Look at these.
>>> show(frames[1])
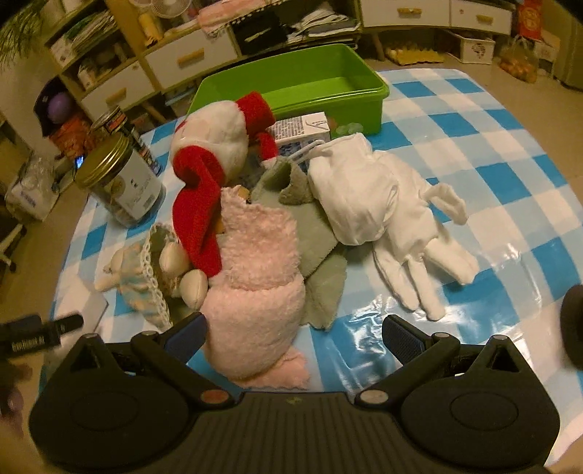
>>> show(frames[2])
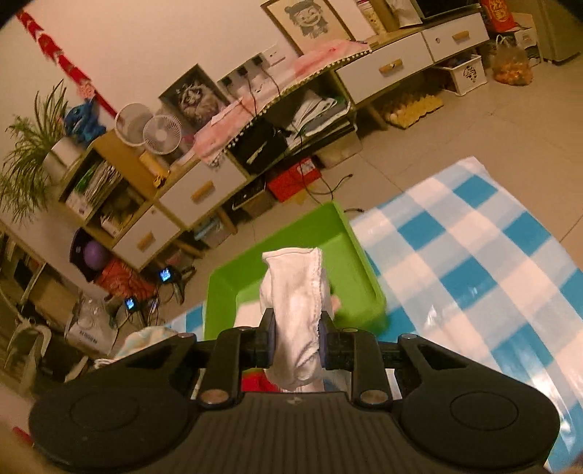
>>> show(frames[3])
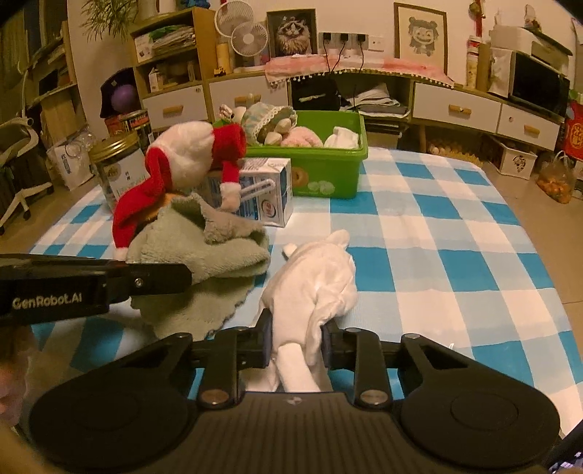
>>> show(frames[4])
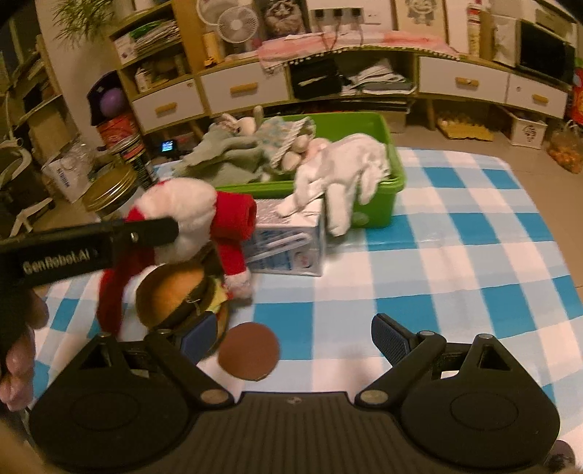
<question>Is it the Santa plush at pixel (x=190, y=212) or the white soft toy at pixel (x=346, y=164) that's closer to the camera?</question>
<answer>I'd say the Santa plush.</answer>
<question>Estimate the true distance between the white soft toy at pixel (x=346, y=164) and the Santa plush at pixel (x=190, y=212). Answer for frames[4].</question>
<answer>13.9 cm or so.</answer>
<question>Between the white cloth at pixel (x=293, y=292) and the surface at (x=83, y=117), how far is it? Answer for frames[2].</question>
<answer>That's roughly 138.1 cm.</answer>
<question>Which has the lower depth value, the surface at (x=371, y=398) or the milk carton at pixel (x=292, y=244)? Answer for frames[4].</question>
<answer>The surface at (x=371, y=398) is closer.</answer>
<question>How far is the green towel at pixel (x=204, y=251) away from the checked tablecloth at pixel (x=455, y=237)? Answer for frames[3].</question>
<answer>Somewhere around 24.8 cm.</answer>
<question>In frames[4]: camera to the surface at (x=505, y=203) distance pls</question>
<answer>It's 28.6 cm away.</answer>
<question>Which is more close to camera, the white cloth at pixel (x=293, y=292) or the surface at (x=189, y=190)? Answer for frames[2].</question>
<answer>I'd say the white cloth at pixel (x=293, y=292).</answer>
